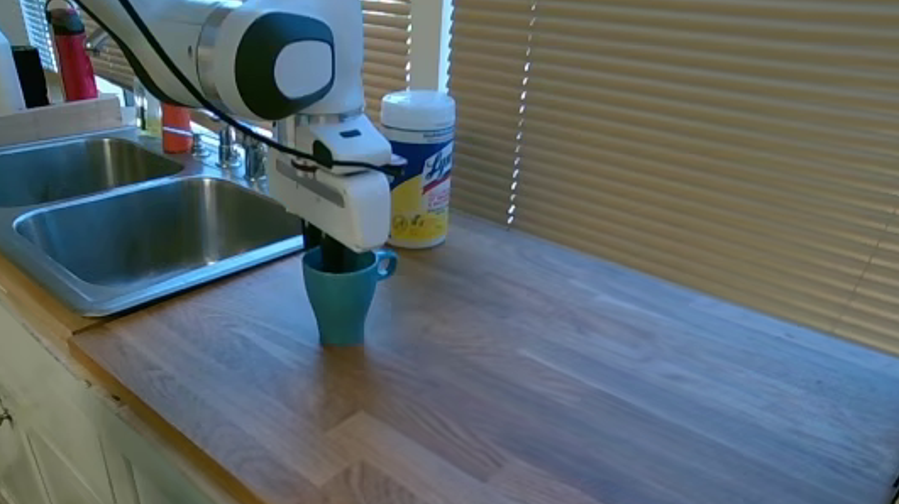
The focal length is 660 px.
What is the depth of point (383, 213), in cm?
63.6
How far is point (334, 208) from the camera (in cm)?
65.8
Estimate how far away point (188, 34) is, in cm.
54.2
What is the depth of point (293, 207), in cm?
73.0
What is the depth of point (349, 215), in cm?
63.7
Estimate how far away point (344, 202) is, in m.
0.643
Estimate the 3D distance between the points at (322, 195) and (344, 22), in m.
0.161
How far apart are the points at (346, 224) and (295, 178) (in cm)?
10.6
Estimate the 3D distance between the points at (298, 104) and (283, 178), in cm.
18.0
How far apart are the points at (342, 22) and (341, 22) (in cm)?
0.2
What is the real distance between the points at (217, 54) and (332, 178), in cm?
15.1
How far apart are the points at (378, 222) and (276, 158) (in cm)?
17.1
